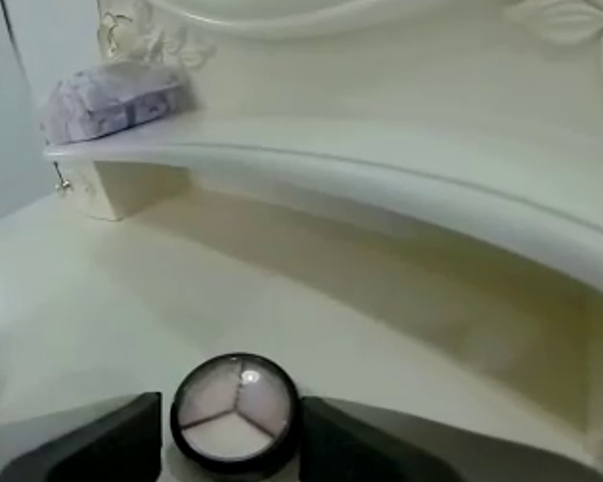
Depth check: is the round compact seen at (234, 412) in front of point (358, 8) from the camera's point of view?

Yep.

Point (41, 27) and point (23, 345): which is further from the camera?

Point (41, 27).

Tell me the distance between the round compact seen at (234, 412) and point (358, 8).

Around 8.0 inches.

How much farther than point (274, 140) is point (87, 305) from the camera?

Around 1.8 inches.

Camera-to-point (364, 75) range?

Around 6.7 inches.

Report the point-to-point distance between point (41, 27) and point (274, 140).

Around 31.7 inches.

At what distance from the camera does point (90, 79) appear?

Around 7.3 inches.

Can you measure point (87, 305) to point (364, 75)?

Around 9.3 inches.

